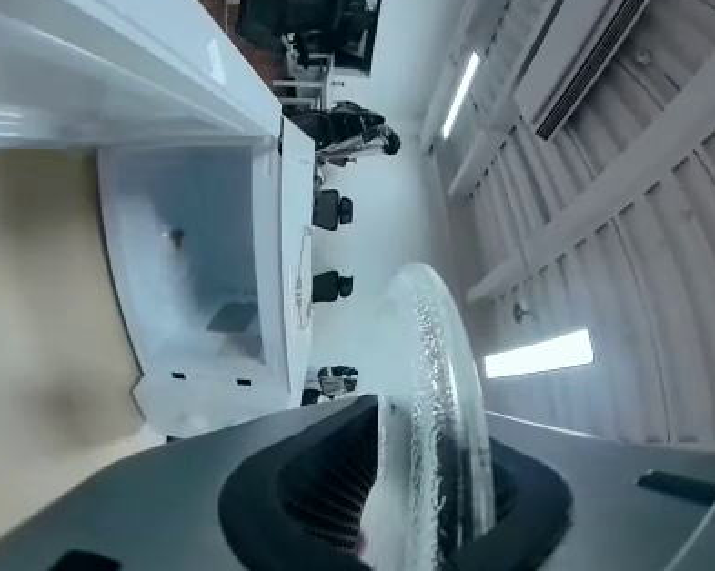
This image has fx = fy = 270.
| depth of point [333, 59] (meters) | 3.24 |
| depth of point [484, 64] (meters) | 2.79 |
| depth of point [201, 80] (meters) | 0.12 |
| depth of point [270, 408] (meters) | 0.35 |
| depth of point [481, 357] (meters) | 3.09 |
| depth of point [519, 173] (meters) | 2.61 |
